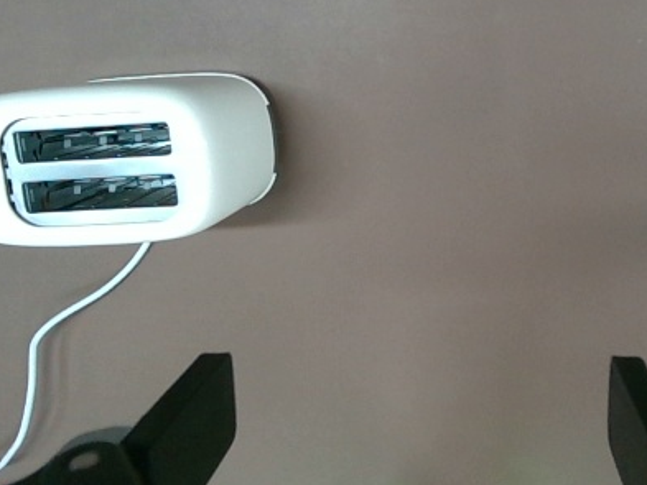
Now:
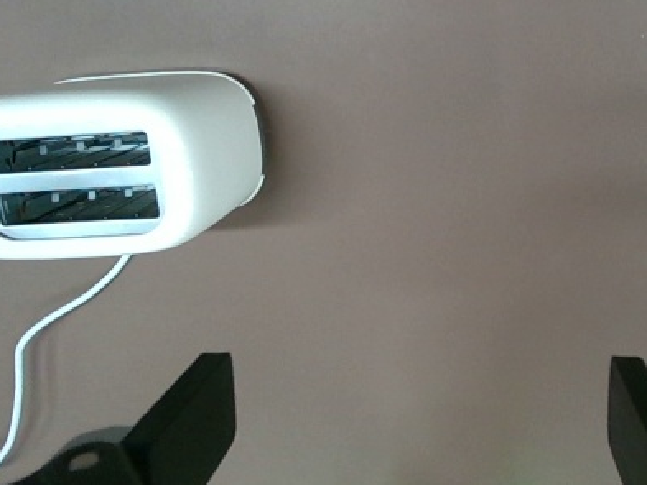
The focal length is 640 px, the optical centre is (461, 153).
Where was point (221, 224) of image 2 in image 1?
[235, 218]
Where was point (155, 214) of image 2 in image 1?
[174, 203]
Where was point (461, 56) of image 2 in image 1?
[466, 60]
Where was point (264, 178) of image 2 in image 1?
[276, 176]
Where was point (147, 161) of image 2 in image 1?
[167, 153]
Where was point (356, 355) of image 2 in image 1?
[362, 353]
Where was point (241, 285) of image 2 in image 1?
[251, 282]
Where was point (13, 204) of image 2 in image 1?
[38, 194]
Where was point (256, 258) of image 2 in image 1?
[266, 256]
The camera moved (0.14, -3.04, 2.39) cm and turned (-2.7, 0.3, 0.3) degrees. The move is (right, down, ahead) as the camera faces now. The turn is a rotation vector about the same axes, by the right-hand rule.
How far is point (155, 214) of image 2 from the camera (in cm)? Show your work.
In image 1: (174, 203)
Lens distortion: small
With the camera's turn undone = (174, 203) rotated by (2.7, -0.3, -0.3) degrees = (171, 174)
Parallax in y = 174 − 214 = -40 px
Pixels from centre = 174 − 153 = 21 px
Depth = (focal length × move down − pixels from centre × move ahead) / parallax = (640 × (-3.04) − 21 × 2.39) / (-40) = (-1945.6 − 50.19) / (-40) = -1995.79 / (-40) = 49.9 cm
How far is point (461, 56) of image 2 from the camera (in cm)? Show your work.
In image 1: (466, 60)
Lens distortion: small
With the camera's turn undone = (466, 60) rotated by (2.7, -0.3, -0.3) degrees = (462, 29)
Parallax in y = 29 − 56 = -27 px
Pixels from centre = 29 − 153 = -124 px
Depth = (focal length × move down − pixels from centre × move ahead) / parallax = (640 × (-3.04) − (-124) × 2.39) / (-27) = (-1945.6 − (-296.36)) / (-27) = -1649.24 / (-27) = 61.1 cm
